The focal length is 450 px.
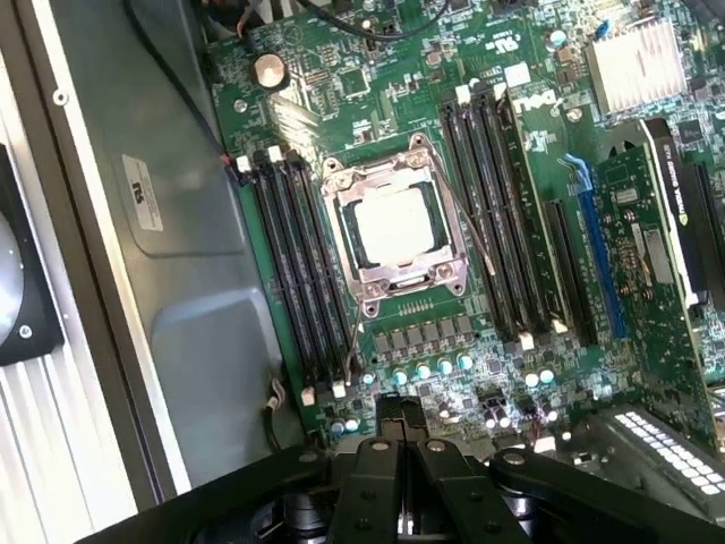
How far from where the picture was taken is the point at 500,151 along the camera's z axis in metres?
0.265

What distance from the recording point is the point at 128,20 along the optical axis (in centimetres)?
20.2

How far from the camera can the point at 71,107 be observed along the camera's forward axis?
0.135 metres

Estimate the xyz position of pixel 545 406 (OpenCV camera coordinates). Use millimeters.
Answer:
(114, 80, 275)

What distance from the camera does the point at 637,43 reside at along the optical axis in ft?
0.814

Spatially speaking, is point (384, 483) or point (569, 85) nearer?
point (384, 483)

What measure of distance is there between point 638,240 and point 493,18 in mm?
155

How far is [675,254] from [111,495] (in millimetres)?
397

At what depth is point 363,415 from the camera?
0.287 m

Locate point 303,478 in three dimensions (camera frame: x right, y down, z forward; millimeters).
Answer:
(-12, 42, 93)

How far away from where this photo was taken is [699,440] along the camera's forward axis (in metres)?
0.211

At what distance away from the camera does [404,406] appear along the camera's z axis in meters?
0.147

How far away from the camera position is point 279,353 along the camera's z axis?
288mm

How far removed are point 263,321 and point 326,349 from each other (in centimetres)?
4.3

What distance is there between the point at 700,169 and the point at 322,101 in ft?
0.733

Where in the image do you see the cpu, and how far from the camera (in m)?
[393, 222], 0.269 m

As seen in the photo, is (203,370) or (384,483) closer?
(384,483)

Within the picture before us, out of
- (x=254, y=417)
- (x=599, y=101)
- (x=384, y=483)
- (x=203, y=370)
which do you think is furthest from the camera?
(x=599, y=101)
